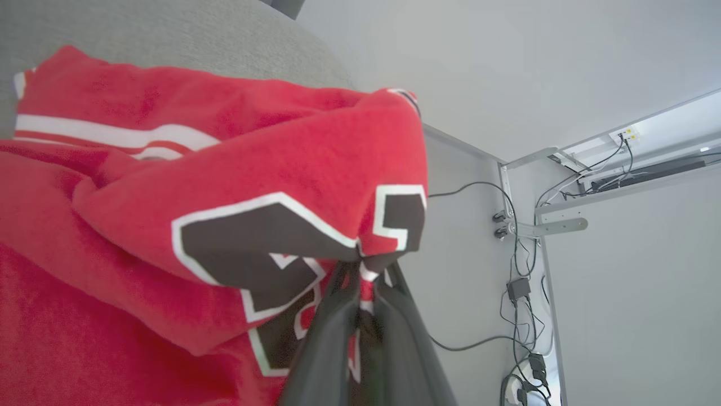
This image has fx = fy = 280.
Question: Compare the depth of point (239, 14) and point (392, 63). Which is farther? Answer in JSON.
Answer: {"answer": "point (392, 63)"}

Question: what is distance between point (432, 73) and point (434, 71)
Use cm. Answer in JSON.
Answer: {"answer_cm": 0.4}

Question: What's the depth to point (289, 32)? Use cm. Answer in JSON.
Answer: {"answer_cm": 29.5}

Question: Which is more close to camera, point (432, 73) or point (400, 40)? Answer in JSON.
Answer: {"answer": "point (400, 40)"}

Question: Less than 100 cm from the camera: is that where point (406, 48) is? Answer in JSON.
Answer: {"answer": true}

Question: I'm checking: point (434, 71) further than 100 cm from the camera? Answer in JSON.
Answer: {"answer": false}

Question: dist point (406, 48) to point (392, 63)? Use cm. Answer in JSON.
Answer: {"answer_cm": 4.8}

